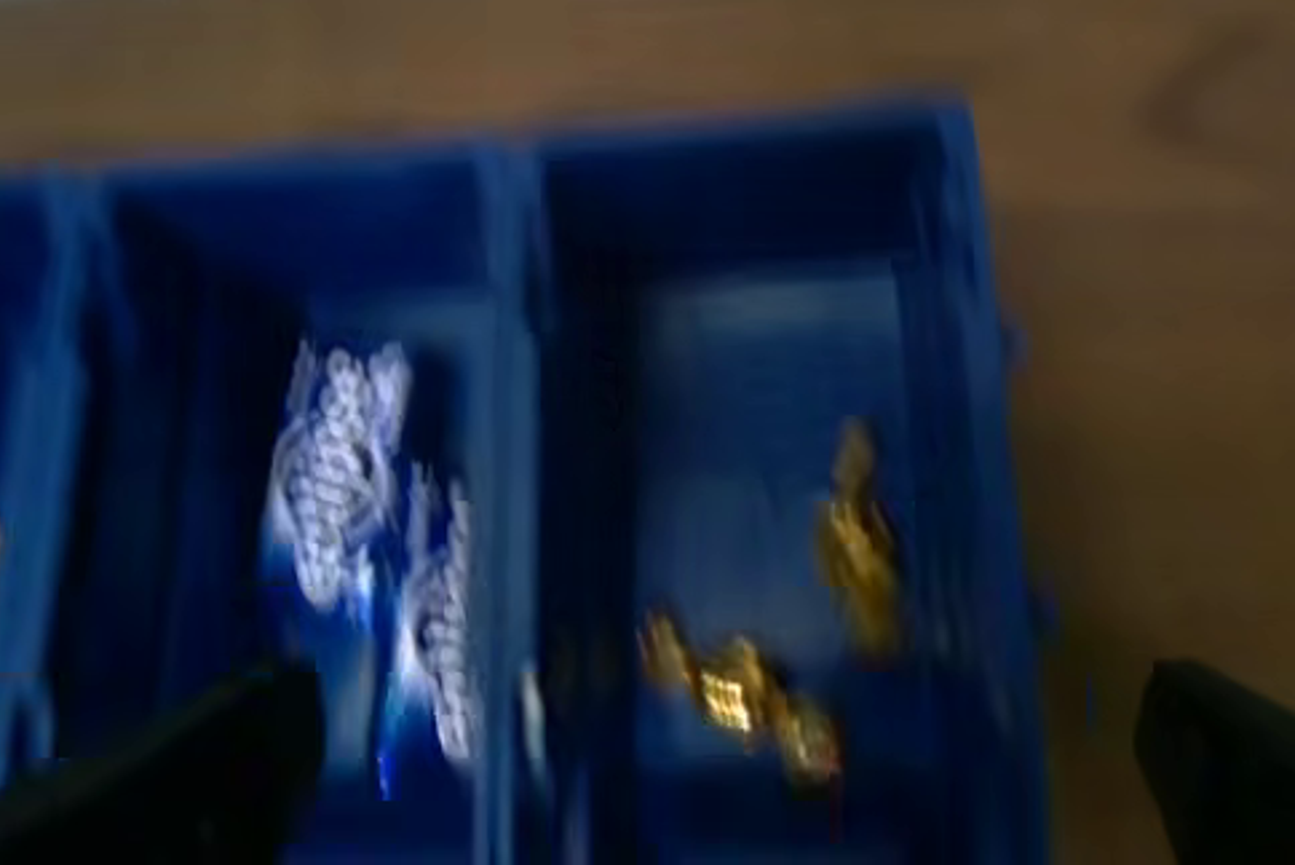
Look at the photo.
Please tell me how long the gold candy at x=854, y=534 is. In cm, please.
It measures roughly 5.5 centimetres.
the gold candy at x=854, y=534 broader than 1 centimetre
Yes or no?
Yes
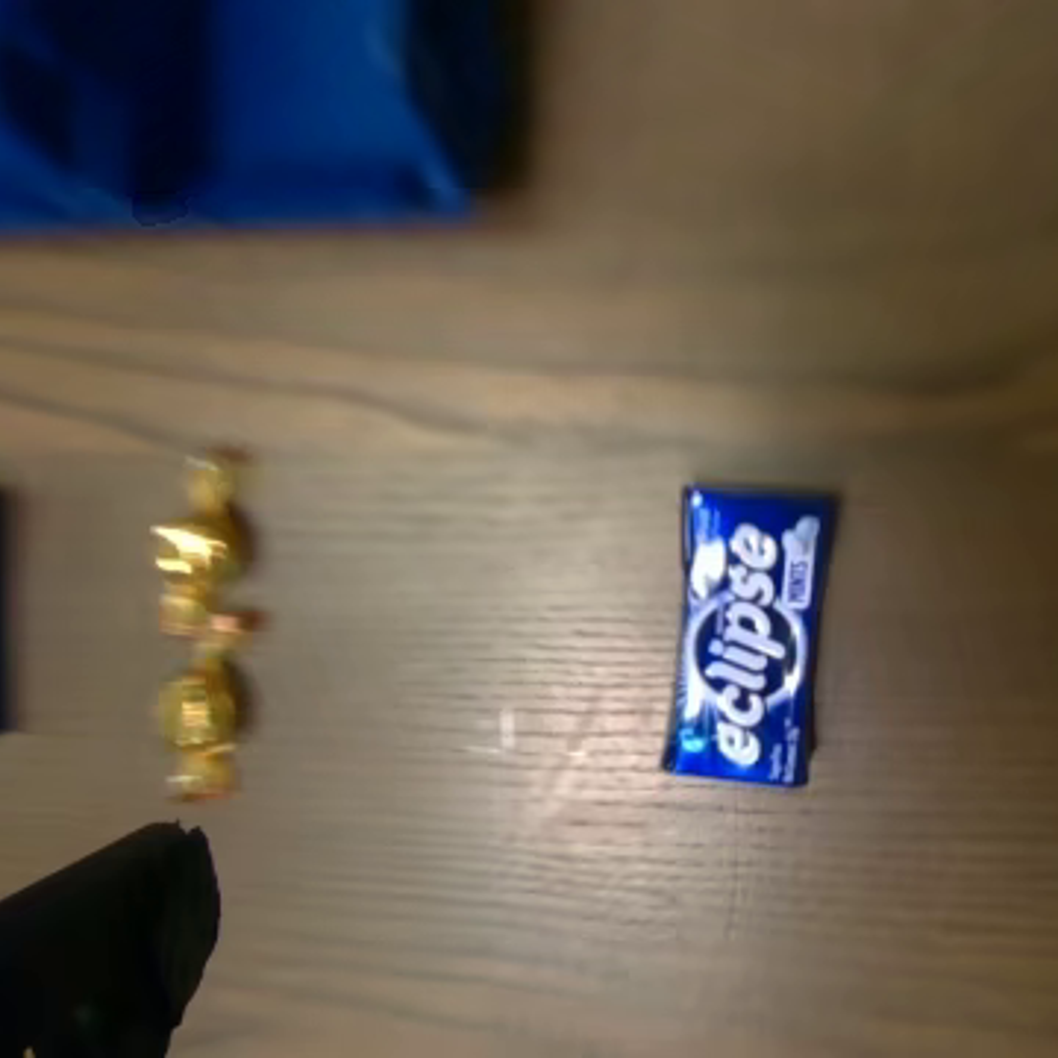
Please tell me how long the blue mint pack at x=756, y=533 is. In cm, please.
It measures roughly 7.5 centimetres.
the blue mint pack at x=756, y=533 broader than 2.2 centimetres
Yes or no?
Yes
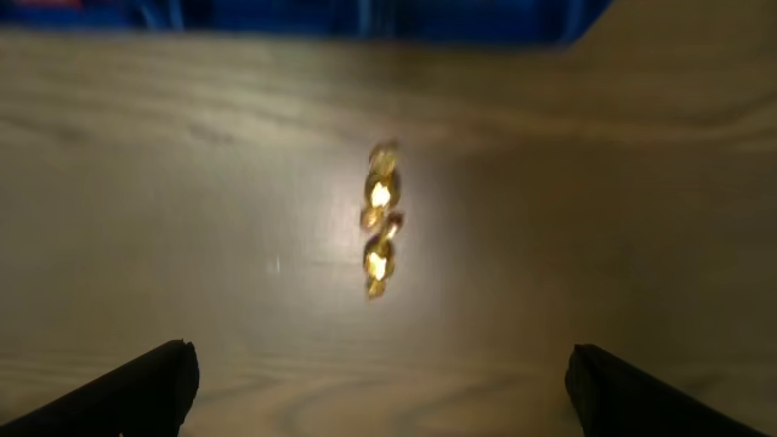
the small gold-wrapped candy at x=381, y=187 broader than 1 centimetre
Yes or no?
Yes
